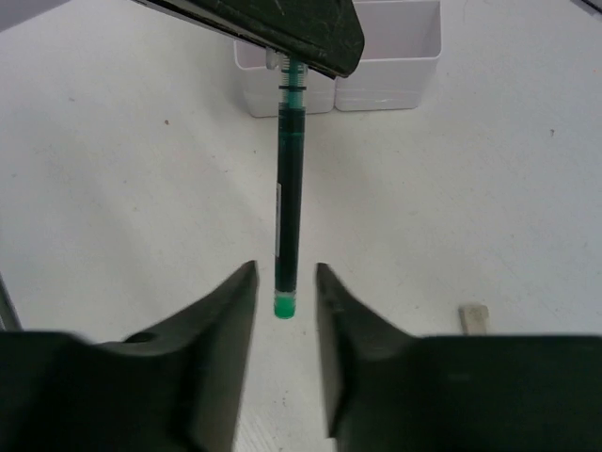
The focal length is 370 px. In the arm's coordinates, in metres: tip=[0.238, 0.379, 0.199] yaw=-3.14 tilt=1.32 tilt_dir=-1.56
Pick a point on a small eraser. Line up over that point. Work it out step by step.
Small eraser: at (473, 314)
Going straight down, the gripper lands at: (285, 272)
Offset right in the image ≈ 0.144 m
Offset up in the image ≈ 0.018 m, ignoring height (the point only appears below the landing spot because of the viewpoint)
Image right, in the arm's axes = (cos(yaw), sin(yaw)) = (cos(-3.14), sin(-3.14)) = (-1.000, -0.002)
Image up, in the arm's axes = (-sin(yaw), cos(yaw)) = (0.002, -1.000)
Move = offset right × image right + offset up × image up = 0.144 × (-1.000, -0.002) + 0.018 × (0.002, -1.000) = (-0.144, -0.018) m
Target = tip + move = (0.238, 0.379) + (-0.144, -0.018) = (0.094, 0.361) m
Distance to move = √((-0.144)² + (-0.018)²) = 0.145 m
Already lined up (within 0.02 m)? 0.145 ≥ 0.02, so no
